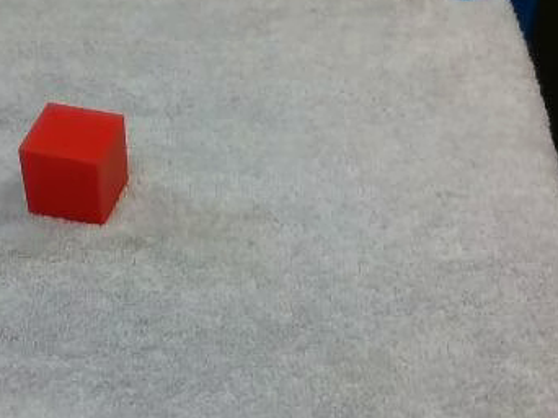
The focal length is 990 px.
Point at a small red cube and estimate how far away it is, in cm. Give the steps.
Pixel: (74, 149)
Edges: (64, 218), (82, 109)
Size in pixels = √((82 − 64)² + (218 − 109)²) = 110 px
Actual size ≈ 5.4 cm
Depth = focal length × actual size ÷ size in pixels = 990 × 5.4 ÷ 110 = 48.6 cm
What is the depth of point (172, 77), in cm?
57.7
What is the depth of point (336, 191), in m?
0.506
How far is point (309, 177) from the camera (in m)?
0.514
